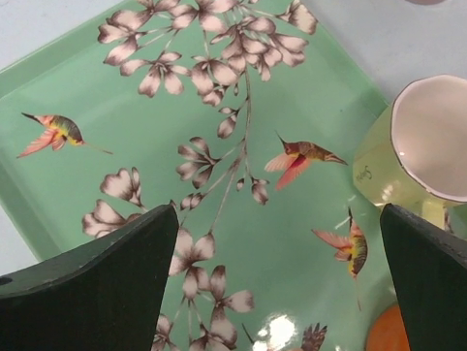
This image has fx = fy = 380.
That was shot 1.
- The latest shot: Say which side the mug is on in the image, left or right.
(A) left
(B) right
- B
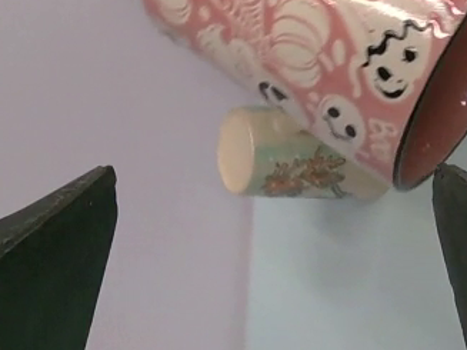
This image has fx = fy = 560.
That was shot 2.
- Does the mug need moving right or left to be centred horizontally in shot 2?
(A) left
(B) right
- A
